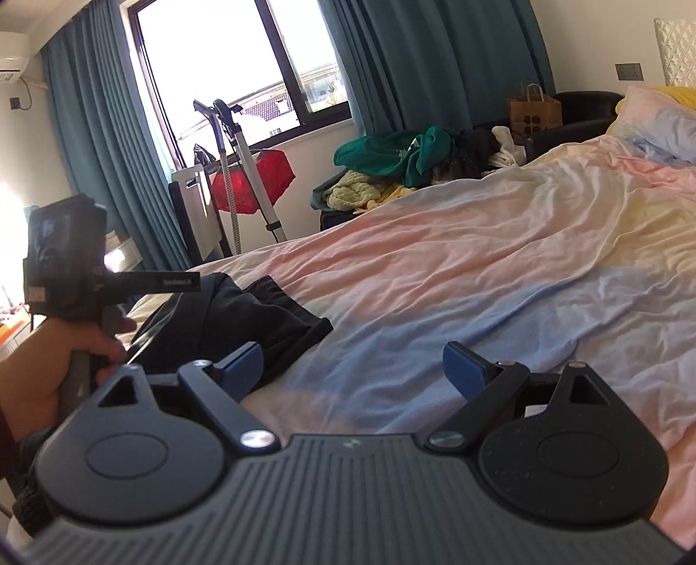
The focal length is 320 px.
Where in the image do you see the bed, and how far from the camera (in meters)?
(479, 270), 0.428 meters

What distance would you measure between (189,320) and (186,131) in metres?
1.927

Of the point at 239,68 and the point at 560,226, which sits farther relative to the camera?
the point at 239,68

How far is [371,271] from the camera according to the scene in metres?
0.505

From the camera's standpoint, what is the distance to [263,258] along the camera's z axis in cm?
65.7

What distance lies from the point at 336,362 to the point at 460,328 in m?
0.139

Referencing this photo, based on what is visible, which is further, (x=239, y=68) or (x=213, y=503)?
(x=239, y=68)

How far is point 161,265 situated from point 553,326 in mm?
2038

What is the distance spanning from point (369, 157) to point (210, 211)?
30.51 inches

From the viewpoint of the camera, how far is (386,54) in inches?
56.22

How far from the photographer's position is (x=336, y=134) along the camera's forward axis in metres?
1.710

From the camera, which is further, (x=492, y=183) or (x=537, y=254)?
(x=492, y=183)

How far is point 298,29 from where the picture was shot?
1.493 m

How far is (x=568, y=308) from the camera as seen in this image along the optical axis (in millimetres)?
293

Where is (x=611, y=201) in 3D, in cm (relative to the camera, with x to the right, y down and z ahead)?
(46.9, -12.6, 44.4)

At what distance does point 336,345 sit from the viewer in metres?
0.366

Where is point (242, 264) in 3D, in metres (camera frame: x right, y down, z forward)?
(-0.235, -0.013, 0.659)

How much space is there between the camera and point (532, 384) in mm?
85
